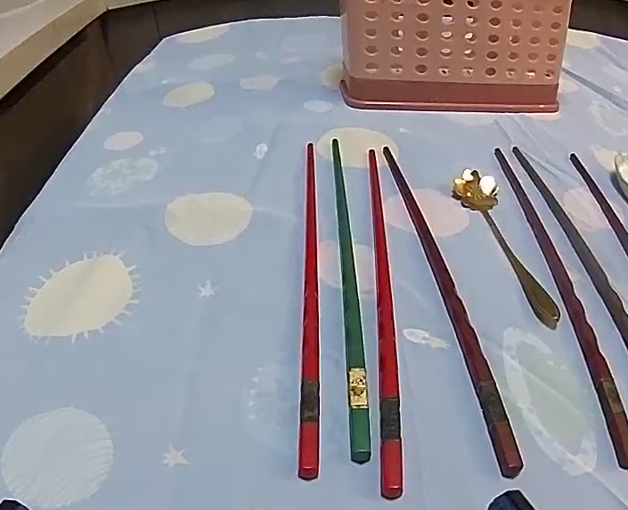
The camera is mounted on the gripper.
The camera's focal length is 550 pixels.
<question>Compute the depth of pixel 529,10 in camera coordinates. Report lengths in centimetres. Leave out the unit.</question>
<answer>37</answer>
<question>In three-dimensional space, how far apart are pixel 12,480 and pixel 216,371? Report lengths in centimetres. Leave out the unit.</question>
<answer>10</answer>
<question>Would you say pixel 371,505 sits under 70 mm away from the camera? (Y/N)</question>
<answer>N</answer>
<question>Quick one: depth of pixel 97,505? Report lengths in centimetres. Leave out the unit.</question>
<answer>17</answer>
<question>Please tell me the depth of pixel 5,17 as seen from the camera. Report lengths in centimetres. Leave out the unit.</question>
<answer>75</answer>
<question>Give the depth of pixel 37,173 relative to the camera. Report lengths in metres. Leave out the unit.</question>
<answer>0.60</answer>
